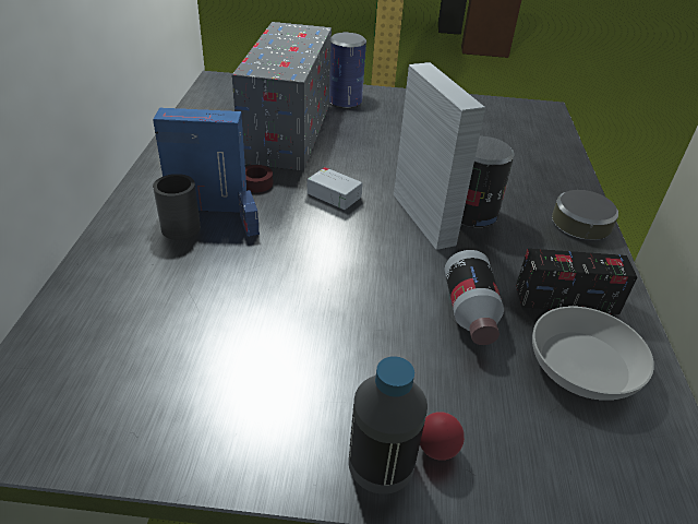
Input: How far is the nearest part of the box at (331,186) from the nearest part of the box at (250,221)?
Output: approx. 9.5 cm
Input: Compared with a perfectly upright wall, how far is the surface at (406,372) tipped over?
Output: approx. 90°
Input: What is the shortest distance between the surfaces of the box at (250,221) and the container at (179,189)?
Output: approx. 5.6 cm
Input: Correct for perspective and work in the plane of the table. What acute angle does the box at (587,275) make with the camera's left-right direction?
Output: approx. 3°
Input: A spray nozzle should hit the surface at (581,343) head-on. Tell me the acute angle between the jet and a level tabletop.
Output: approx. 90°
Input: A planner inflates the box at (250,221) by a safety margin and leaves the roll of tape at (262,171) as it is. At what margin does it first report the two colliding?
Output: approx. 5.5 cm
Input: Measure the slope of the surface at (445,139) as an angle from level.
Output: approx. 90°
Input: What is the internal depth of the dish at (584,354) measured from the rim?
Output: approx. 2.6 cm
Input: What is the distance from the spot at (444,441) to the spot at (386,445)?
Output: approx. 7.5 cm
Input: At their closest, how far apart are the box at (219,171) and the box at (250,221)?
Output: approx. 0.5 cm
